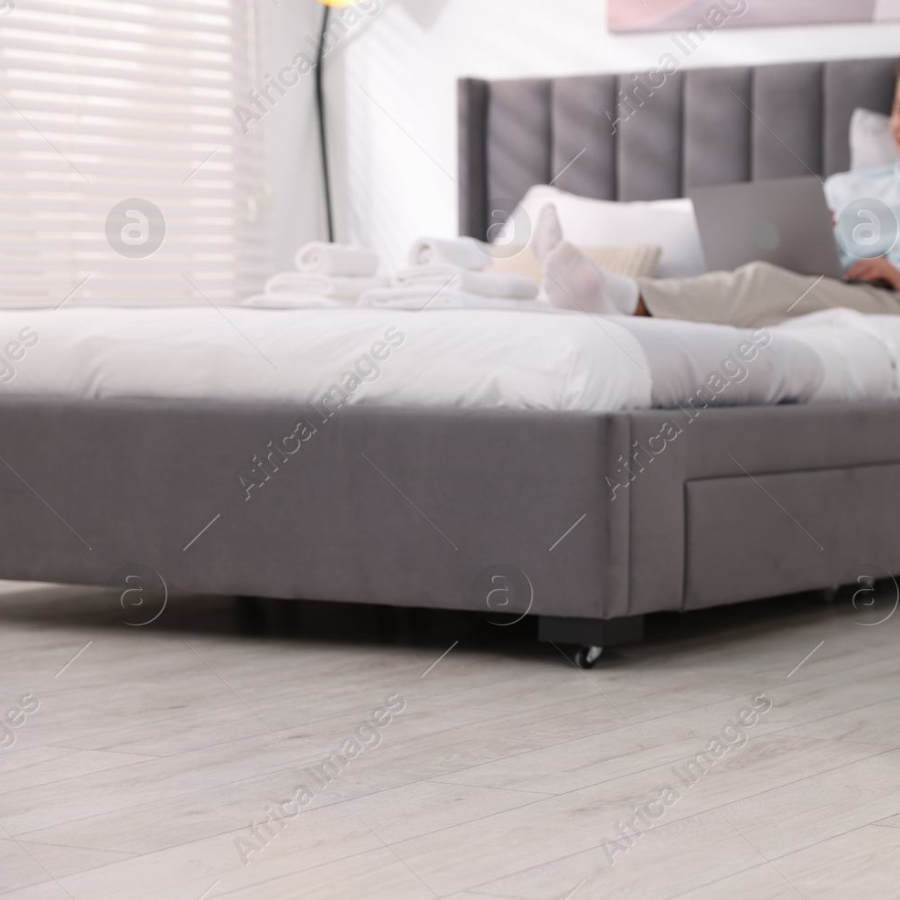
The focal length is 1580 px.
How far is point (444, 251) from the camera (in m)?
3.19
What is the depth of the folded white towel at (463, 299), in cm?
279.5
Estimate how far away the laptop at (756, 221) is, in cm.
362.5
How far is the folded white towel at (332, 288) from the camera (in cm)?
302.3
